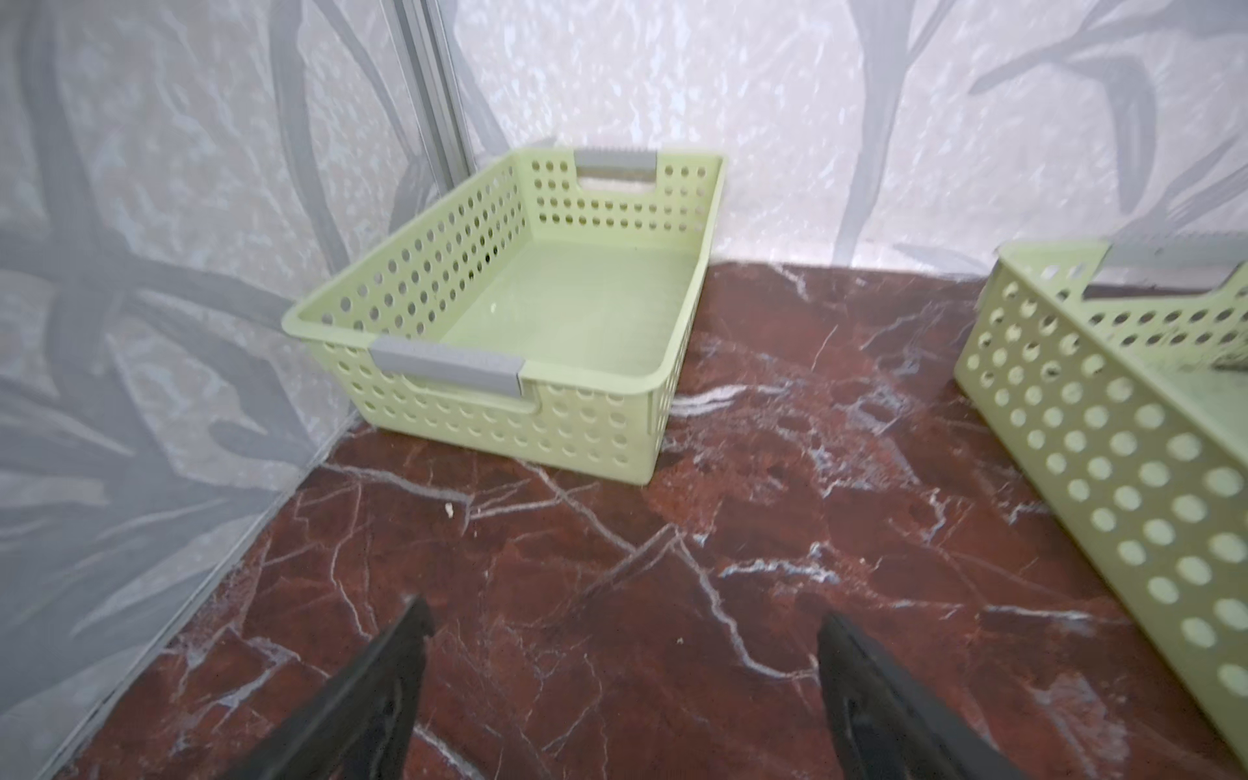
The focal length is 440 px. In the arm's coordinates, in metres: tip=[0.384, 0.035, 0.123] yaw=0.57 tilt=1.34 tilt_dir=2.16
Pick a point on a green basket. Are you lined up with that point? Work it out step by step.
Green basket: pixel (540, 324)
Where the gripper would land if lowered vertically: (636, 769)
Error right in the image ≈ -0.067 m
Error up in the image ≈ 0.265 m
Image right, in the arm's axes = (cos(yaw), sin(yaw)) = (cos(0.57), sin(0.57)) = (0.842, 0.540)
Image up, in the arm's axes = (-sin(yaw), cos(yaw)) = (-0.540, 0.842)
Move = error right * image right + error up * image up = -0.067 * (0.842, 0.540) + 0.265 * (-0.540, 0.842) = (-0.200, 0.187) m
Target = tip + move = (0.384, 0.035) + (-0.200, 0.187) = (0.184, 0.222) m
Length of the move = sqrt((-0.200)^2 + 0.187^2) = 0.274 m
Lined up (within 0.02 m)? 0.274 >= 0.02, so no
